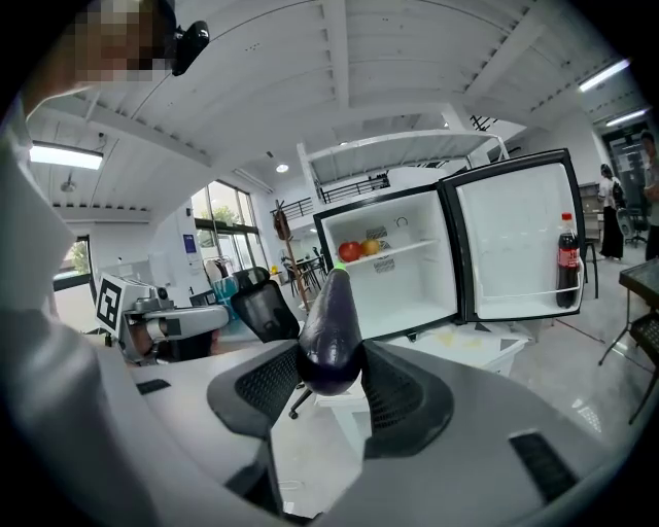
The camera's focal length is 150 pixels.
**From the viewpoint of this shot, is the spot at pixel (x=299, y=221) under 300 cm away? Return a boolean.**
false

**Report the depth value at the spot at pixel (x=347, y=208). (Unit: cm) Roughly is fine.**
45

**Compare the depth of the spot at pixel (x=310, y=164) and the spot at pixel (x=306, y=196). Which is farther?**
spot at pixel (x=306, y=196)

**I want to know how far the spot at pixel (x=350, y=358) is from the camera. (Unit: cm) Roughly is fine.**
9

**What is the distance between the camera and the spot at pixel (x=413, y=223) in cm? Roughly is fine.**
61

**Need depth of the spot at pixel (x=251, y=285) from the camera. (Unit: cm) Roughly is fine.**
110

